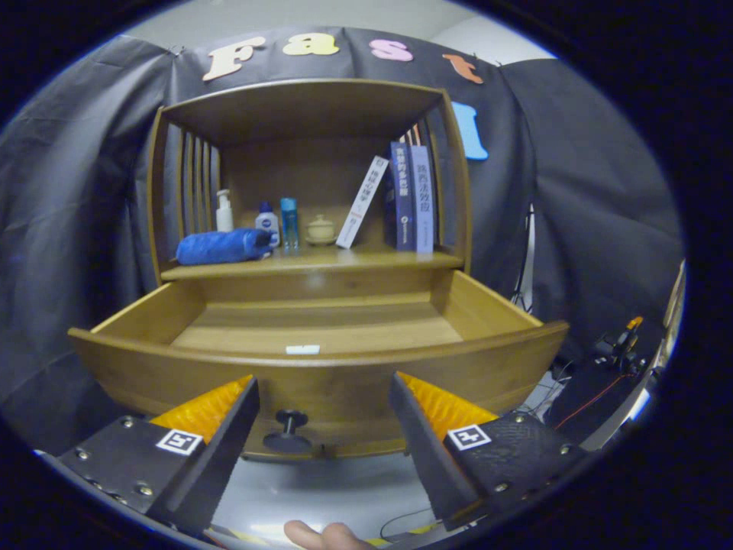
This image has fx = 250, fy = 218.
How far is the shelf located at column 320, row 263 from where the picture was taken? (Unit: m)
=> 0.391 m
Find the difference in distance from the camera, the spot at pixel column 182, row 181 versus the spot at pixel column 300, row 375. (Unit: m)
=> 0.255 m
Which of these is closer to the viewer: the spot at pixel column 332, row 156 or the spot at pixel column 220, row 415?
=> the spot at pixel column 220, row 415
